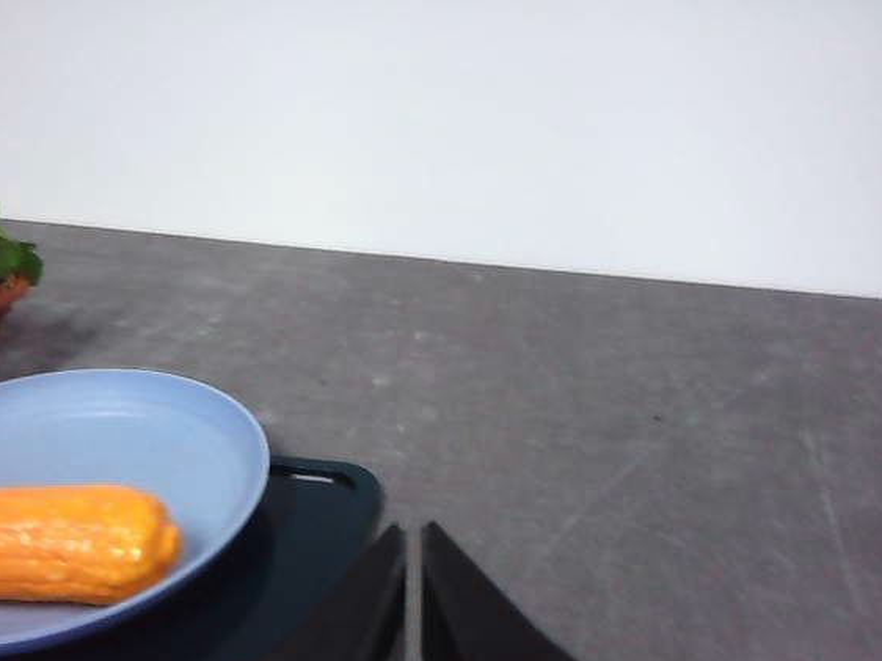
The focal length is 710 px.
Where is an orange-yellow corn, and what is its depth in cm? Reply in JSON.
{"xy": [35, 545], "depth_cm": 27.3}
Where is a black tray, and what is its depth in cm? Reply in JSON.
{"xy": [294, 542], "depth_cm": 33.6}
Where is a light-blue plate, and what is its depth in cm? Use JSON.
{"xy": [98, 432], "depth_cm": 39.4}
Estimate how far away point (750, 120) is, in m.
0.617
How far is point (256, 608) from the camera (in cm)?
29.9
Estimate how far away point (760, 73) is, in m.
0.600
